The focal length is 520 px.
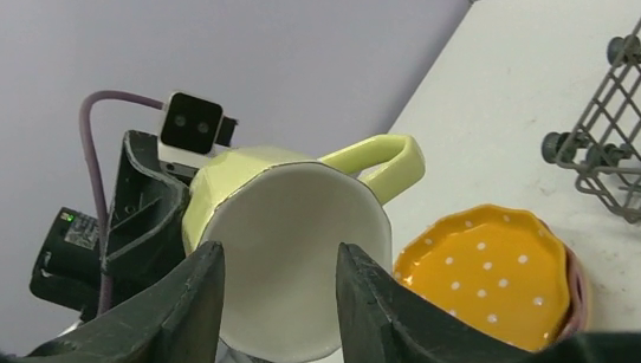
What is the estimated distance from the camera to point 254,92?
2.634 feet

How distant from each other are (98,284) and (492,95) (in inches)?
23.42

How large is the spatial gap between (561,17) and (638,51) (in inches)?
11.16

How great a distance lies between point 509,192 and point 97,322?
0.578 m

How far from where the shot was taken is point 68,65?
676 mm

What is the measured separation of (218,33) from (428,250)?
455mm

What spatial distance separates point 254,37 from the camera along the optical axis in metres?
0.795

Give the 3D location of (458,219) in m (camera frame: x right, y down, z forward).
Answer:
(0.140, 0.039, 0.534)

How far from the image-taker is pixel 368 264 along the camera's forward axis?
122 millimetres

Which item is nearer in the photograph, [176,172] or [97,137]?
[176,172]

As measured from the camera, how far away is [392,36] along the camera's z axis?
911mm

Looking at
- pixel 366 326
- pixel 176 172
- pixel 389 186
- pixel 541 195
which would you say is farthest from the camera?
pixel 541 195

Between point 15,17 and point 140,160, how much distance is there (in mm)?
481

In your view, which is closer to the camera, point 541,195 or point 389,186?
point 389,186

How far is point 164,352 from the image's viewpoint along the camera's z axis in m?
0.074

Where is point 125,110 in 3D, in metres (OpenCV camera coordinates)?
(-0.278, -0.101, 0.716)

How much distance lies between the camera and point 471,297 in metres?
0.480

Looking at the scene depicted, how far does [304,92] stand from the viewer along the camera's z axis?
84.3cm

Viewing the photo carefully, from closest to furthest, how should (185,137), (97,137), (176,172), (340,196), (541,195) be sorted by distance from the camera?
(340,196), (176,172), (185,137), (541,195), (97,137)

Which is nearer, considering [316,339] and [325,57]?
[316,339]

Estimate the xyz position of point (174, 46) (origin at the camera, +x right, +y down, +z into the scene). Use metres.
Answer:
(-0.214, -0.197, 0.740)

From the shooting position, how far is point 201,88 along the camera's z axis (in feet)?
2.507

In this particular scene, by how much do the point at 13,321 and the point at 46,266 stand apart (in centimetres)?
41.0
